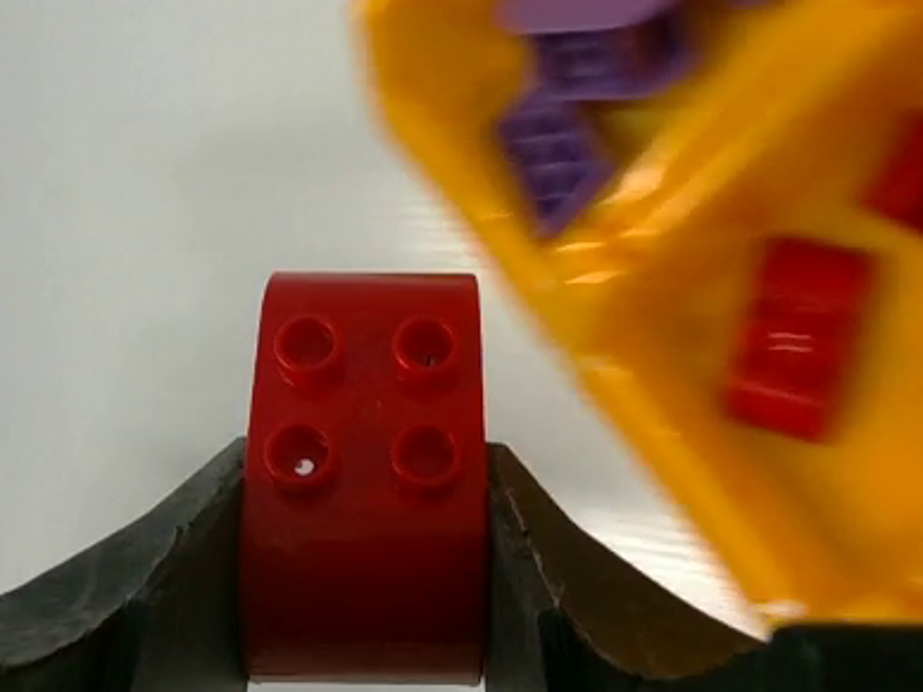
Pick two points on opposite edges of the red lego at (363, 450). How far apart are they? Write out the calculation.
Actual size ~ 5.6 cm
Opposite edges: (363, 277), (363, 678)
Size in the image = 678 - 277 = 401 px
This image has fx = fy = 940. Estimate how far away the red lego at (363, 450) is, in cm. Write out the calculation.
Depth = focal length * actual size / size in the image = 940 * 5.6 / 401 = 13.1 cm
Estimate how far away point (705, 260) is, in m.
0.286
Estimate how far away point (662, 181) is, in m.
0.244
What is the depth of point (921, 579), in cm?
24.1
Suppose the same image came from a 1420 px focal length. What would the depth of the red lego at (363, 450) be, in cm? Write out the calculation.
Depth = focal length * actual size / size in the image = 1420 * 5.6 / 401 = 19.8 cm
